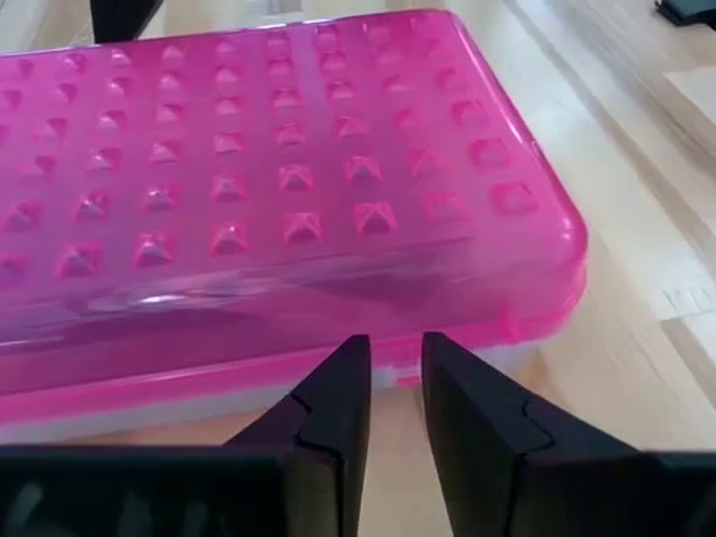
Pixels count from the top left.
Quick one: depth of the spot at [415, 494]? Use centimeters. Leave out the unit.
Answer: 13.6
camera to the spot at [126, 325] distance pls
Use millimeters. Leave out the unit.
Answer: 109
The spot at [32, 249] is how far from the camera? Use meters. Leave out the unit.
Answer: 0.116
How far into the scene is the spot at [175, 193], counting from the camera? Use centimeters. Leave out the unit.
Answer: 12.7
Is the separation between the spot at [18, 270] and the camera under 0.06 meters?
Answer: no
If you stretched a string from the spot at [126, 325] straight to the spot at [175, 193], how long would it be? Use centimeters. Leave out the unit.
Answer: 3.8
